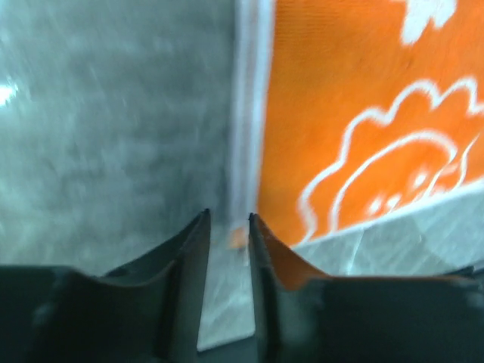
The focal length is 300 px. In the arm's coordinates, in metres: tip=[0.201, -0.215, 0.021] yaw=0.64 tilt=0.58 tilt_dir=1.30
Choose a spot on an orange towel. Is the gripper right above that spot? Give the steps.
Orange towel: pixel (367, 124)
Spot straight below the gripper: (219, 205)
Error right in the picture ≈ 0.087 m
Error up in the picture ≈ 0.036 m
Picture right, in the arm's axes = (cos(yaw), sin(yaw)) = (cos(0.64), sin(0.64)) = (0.802, 0.597)
Picture up, in the arm's axes = (-sin(yaw), cos(yaw)) = (-0.597, 0.802)
Move = error right · picture right + error up · picture up = 0.087 · (0.802, 0.597) + 0.036 · (-0.597, 0.802) = (0.048, 0.081) m
Target = tip + move = (0.201, -0.215) + (0.048, 0.081) = (0.249, -0.134) m
Distance to move = √(0.048² + 0.081²) = 0.094 m
Lined up (within 0.02 m)? 0.094 ≥ 0.02, so no
